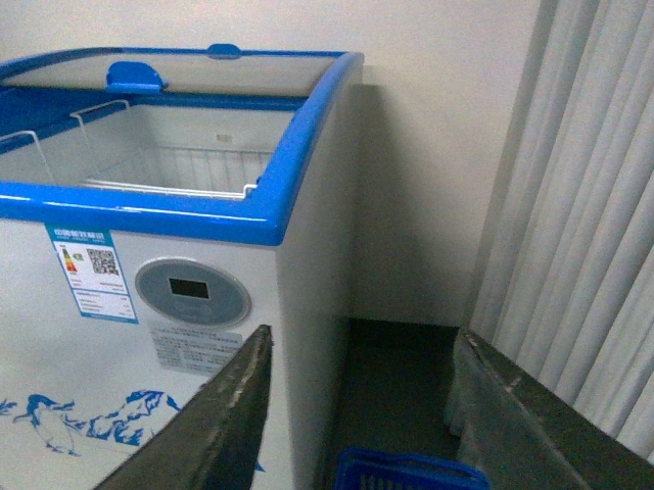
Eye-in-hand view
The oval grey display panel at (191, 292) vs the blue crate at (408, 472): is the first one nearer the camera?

Yes.

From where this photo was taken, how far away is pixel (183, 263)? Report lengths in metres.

0.358m.

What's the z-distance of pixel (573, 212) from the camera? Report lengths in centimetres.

55.7cm.

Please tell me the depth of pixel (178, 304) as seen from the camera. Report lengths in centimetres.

38.3cm.

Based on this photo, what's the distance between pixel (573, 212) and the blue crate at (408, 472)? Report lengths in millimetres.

546mm.

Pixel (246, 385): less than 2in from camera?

No.

